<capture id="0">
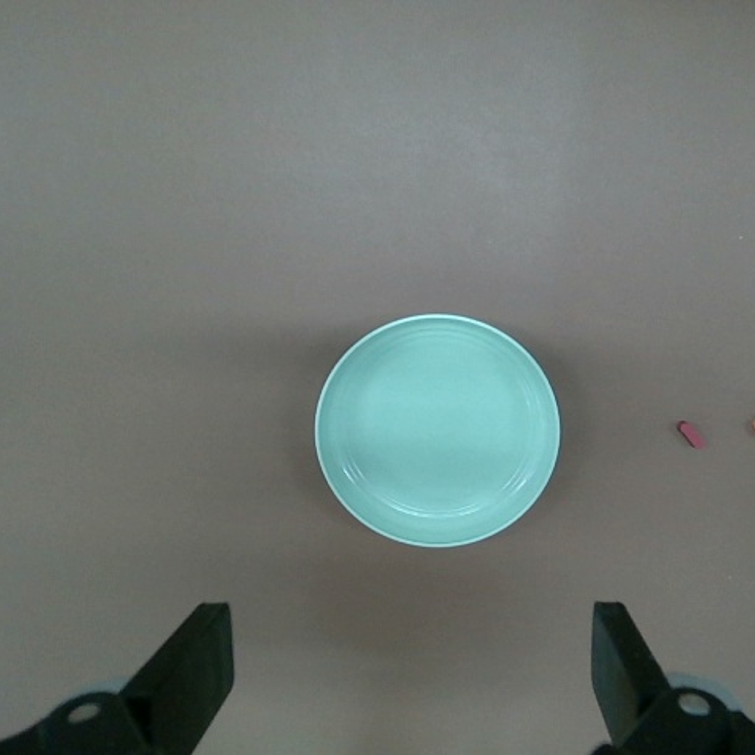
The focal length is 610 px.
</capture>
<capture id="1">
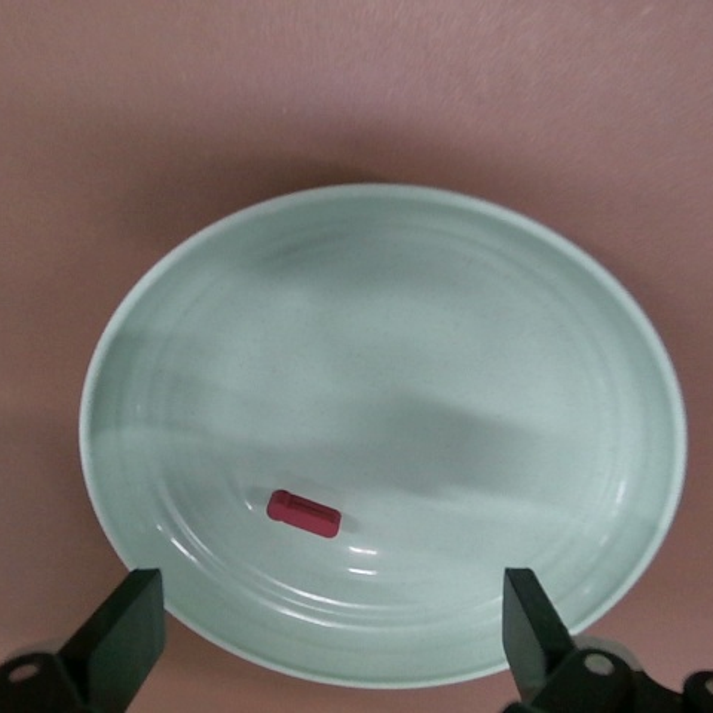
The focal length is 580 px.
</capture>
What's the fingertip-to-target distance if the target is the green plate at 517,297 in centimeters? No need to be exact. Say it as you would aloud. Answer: ten centimetres
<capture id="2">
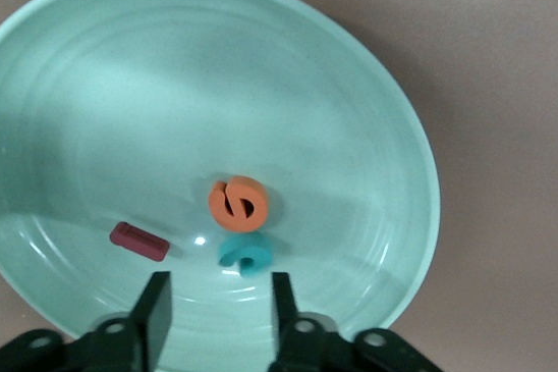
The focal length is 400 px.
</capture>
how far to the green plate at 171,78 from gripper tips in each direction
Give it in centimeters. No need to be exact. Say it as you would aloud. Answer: two centimetres to the left, nine centimetres up, zero centimetres forward
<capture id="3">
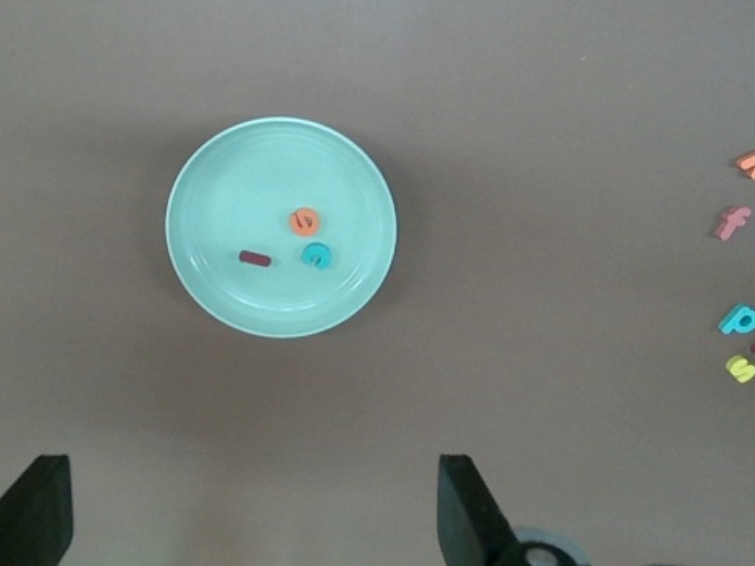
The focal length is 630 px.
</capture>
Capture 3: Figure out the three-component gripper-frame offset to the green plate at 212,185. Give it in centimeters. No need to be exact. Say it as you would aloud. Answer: six centimetres to the left, seven centimetres up, thirty-nine centimetres forward
